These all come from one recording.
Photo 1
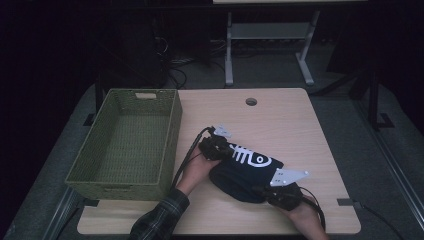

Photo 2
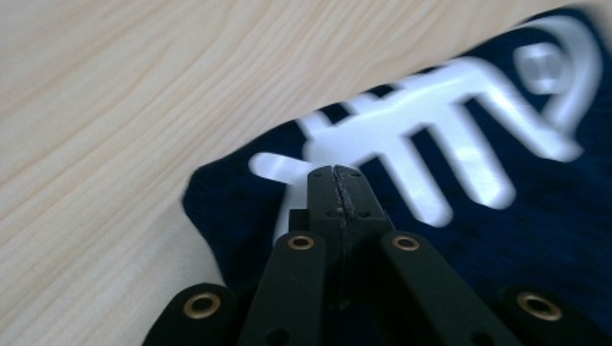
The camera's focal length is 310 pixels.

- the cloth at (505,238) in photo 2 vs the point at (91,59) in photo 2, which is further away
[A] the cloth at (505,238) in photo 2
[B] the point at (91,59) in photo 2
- B
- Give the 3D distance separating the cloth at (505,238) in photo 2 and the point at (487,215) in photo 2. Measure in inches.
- 0.5 inches
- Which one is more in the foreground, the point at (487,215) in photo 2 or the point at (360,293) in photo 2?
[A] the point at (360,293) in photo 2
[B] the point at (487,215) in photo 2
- A
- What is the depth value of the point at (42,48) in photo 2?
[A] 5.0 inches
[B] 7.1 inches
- B
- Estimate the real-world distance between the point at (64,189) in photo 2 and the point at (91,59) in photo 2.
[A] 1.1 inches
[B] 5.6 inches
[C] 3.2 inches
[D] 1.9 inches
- C
